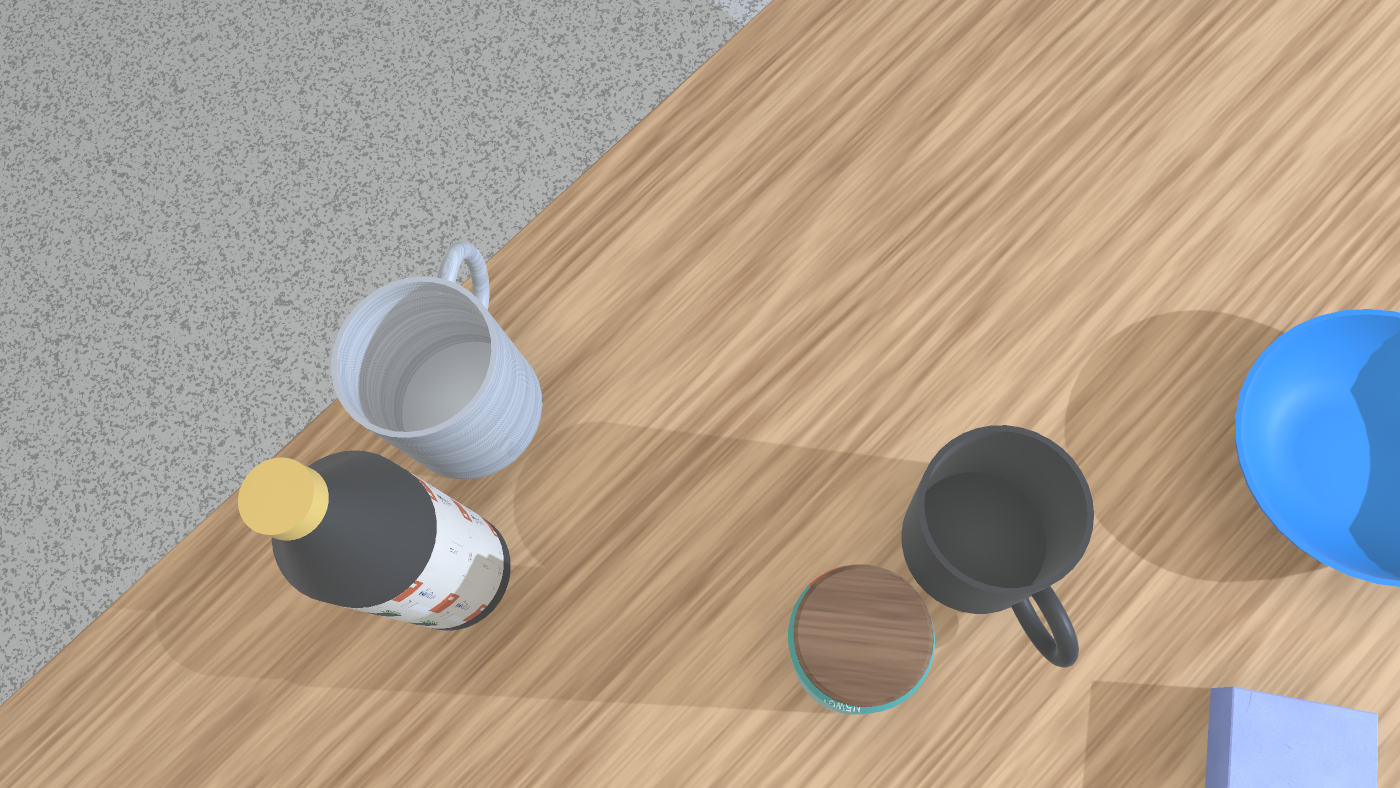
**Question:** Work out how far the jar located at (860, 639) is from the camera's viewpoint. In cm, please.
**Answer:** 43.6 cm

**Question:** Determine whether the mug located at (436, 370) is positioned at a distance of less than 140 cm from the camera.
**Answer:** yep

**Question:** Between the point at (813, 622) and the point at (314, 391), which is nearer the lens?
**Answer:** the point at (813, 622)

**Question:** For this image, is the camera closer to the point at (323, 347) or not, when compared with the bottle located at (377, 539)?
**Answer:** nope

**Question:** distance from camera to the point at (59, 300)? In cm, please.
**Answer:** 148.8 cm

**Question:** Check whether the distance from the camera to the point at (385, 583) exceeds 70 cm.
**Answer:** nope

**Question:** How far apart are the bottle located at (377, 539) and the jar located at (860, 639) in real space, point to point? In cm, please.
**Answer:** 20.5 cm

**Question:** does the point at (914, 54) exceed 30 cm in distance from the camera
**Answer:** yep

